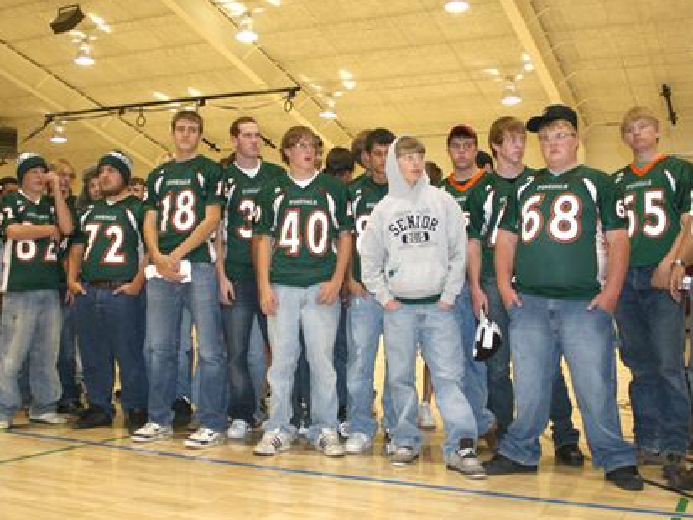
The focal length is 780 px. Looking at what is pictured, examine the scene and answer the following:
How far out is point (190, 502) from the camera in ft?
10.6

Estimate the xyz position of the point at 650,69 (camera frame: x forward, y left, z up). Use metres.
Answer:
(14.14, -5.52, 3.46)

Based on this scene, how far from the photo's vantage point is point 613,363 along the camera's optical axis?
3.62m

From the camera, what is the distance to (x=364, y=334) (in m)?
4.32

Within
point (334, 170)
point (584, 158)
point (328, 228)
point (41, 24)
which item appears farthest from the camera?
point (584, 158)

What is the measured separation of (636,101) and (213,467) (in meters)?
14.2

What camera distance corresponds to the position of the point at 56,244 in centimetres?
529

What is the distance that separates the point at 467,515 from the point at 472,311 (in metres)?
1.56

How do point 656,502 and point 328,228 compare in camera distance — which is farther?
point 328,228

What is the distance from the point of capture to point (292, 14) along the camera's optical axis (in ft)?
42.4

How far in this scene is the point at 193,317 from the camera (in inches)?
183

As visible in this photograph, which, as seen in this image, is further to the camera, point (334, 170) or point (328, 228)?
point (334, 170)

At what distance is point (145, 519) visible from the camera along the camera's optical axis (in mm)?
2992

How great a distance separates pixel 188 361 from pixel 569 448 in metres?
2.75

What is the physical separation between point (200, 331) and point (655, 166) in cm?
267

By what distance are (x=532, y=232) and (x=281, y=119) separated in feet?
45.9

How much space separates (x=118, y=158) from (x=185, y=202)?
2.49 ft

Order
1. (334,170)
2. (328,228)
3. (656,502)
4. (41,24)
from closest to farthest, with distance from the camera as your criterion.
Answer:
(656,502) → (328,228) → (334,170) → (41,24)

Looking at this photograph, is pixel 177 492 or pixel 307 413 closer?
pixel 177 492

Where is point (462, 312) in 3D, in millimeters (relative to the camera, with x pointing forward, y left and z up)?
(4344, -642, -292)

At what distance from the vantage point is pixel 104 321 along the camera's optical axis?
16.3ft

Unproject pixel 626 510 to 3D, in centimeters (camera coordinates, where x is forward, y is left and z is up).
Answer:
(315, -112, -100)

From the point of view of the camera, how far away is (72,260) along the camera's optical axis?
17.5ft
